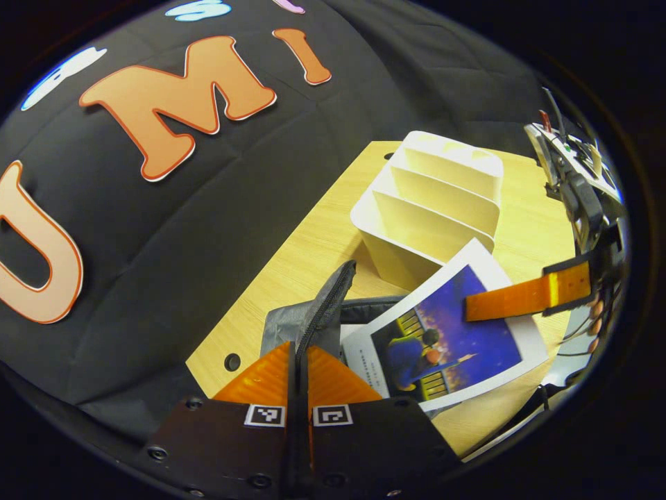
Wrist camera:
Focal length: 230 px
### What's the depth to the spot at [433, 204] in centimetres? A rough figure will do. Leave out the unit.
44

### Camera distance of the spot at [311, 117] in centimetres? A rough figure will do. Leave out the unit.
56

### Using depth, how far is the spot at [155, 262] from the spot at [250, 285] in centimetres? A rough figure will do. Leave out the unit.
30

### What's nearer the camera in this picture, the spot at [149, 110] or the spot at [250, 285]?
spot at [149, 110]

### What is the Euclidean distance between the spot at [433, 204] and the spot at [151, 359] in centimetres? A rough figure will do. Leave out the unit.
81

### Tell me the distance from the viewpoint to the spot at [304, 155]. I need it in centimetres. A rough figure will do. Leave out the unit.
60

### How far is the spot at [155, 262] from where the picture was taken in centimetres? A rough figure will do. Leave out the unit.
33

